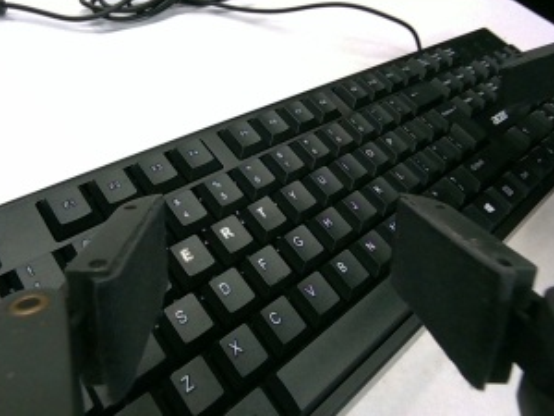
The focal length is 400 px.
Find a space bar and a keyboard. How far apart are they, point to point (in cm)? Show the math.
Space bar: at (316, 370), depth ≈ 13.9 cm
Keyboard: at (285, 322), depth ≈ 14.5 cm
Gap in the image plane ≈ 1.8 cm
Depth gap = 14.5 - 13.9 = 0.6 cm
Straight-line distance = √(gap in the image plane² + depth gap²) = √(1.8² + 0.6²) = 1.9 cm
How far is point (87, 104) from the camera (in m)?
0.21
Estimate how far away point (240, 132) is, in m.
0.19
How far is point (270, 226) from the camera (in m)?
0.17
